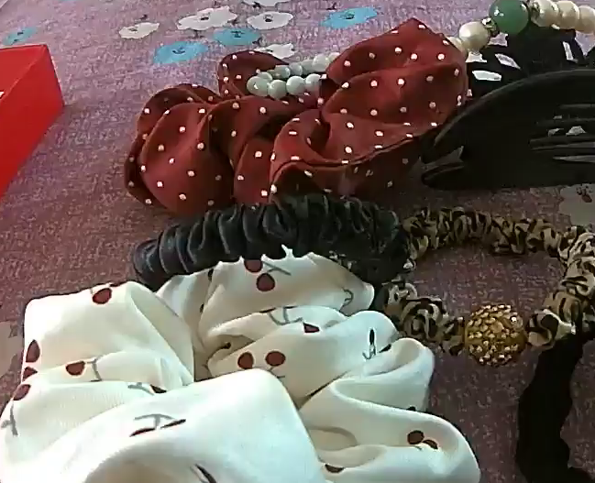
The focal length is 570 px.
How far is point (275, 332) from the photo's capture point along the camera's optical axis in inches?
3.83

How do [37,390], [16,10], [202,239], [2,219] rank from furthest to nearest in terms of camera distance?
[16,10] → [2,219] → [202,239] → [37,390]

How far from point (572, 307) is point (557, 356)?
17 millimetres

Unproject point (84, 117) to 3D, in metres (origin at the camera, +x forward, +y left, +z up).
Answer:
(0.212, 0.086, 0.051)

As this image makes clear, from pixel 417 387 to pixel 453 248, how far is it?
2.27 inches

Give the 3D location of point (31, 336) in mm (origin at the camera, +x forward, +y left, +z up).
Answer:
(91, 47, -15)

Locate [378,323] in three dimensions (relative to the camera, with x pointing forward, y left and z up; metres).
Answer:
(0.107, -0.015, -0.016)

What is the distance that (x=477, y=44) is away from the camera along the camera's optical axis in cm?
15.3

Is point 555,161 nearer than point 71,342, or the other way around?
point 71,342

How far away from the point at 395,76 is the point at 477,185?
4.3 cm

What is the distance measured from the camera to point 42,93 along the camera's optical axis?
204 mm

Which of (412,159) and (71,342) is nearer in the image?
(71,342)

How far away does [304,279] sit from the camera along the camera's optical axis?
108 mm

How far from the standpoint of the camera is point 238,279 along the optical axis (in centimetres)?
10.6

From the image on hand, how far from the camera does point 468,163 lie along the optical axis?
0.155 m

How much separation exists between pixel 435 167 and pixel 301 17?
13.3 centimetres

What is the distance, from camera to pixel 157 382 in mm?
85

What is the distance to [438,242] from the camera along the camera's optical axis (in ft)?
0.481

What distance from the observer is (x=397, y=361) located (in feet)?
0.336

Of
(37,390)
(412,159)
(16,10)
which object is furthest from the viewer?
(16,10)

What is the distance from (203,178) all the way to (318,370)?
0.073 meters

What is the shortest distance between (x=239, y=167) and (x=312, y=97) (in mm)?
38

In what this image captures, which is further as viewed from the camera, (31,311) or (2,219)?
(2,219)
